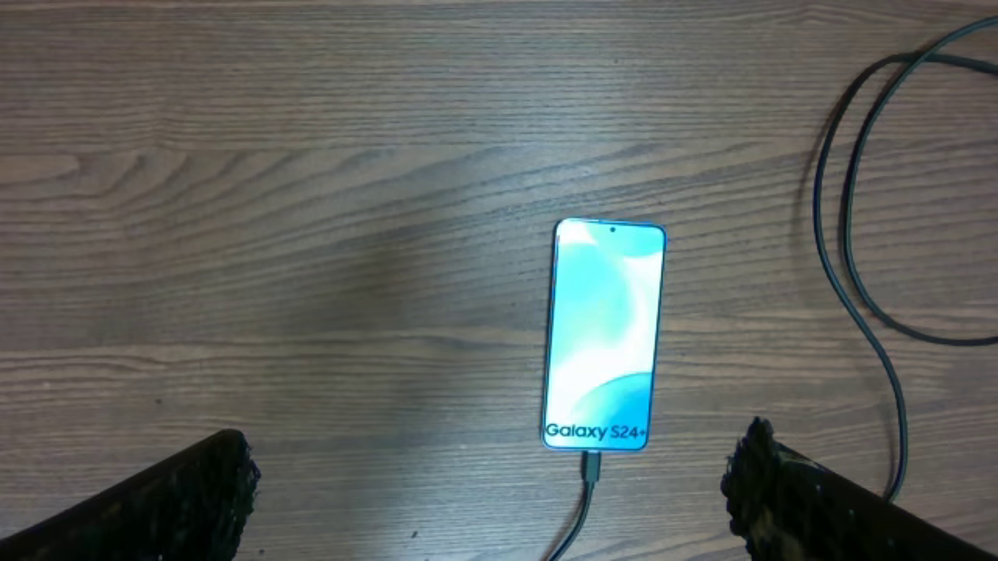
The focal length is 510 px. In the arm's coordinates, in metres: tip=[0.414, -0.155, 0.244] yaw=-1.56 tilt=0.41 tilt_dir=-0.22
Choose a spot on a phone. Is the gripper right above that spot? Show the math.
Phone: pixel (608, 270)
Where the gripper would land: (462, 308)
Offset right in the image ≈ 0.097 m
Offset up in the image ≈ 0.026 m
Image right, in the arm's axes = (cos(yaw), sin(yaw)) = (cos(-1.56), sin(-1.56)) = (0.011, -1.000)
Image up, in the arm's axes = (-sin(yaw), cos(yaw)) = (1.000, 0.011)
Move = offset right * image right + offset up * image up = 0.097 * (0.011, -1.000) + 0.026 * (1.000, 0.011) = (0.027, -0.097) m
New position = tip + move = (0.414, -0.155) + (0.027, -0.097) = (0.441, -0.252) m
Distance to move = sqrt(0.027^2 + (-0.097)^2) = 0.101 m
Lined up (within 0.02 m)? 0.101 >= 0.02, so no
